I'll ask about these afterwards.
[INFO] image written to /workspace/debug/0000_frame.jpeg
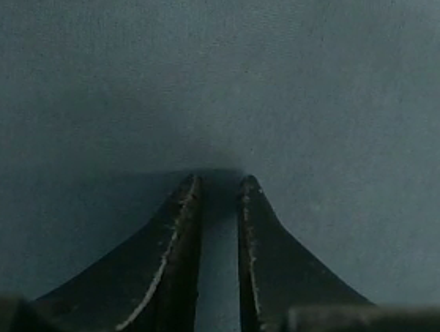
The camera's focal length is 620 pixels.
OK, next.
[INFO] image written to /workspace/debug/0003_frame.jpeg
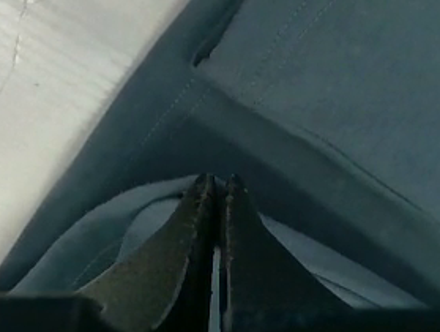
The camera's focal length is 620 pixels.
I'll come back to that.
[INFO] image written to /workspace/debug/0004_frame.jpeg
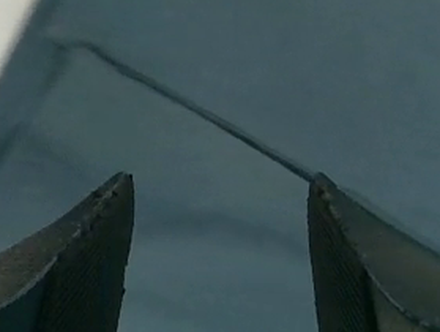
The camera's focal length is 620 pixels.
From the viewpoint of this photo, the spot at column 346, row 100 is 0.272 m away.
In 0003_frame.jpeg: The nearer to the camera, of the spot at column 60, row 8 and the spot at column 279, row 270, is the spot at column 279, row 270.
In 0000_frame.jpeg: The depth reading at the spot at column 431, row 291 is 0.172 m.
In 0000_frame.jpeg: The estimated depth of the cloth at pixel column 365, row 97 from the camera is 0.153 m.
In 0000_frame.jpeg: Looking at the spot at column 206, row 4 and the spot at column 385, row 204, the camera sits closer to the spot at column 206, row 4.
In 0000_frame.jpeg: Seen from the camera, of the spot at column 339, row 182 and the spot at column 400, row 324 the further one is the spot at column 339, row 182.
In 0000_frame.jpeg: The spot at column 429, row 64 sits 0.154 m from the camera.
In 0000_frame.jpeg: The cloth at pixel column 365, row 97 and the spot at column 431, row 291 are 0.060 m apart.
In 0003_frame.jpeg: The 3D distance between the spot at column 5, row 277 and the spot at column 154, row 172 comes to 0.066 m.
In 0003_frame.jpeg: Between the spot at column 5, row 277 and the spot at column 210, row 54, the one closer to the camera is the spot at column 210, row 54.
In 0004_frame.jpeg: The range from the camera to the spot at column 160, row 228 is 0.283 m.
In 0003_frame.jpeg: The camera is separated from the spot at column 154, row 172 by 0.197 m.
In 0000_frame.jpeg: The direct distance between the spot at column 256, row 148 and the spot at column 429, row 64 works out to 0.050 m.
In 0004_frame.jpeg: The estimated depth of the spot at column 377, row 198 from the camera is 0.288 m.
